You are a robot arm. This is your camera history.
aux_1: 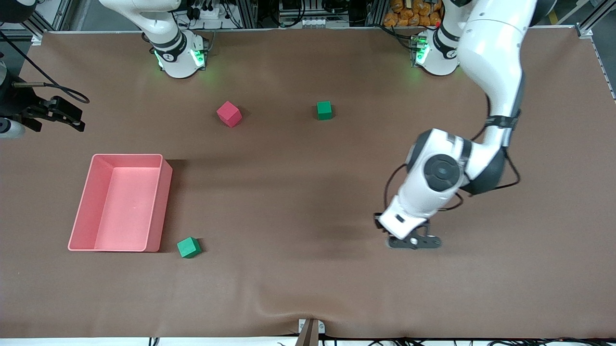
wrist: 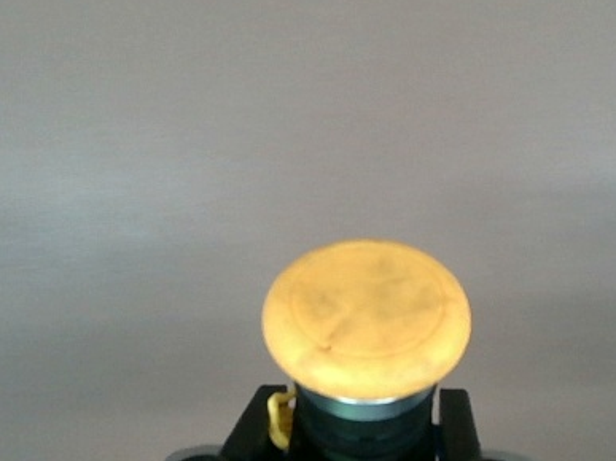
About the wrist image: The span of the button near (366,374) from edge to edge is 3.7 cm.
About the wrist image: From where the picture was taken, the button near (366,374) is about 10.8 cm away.
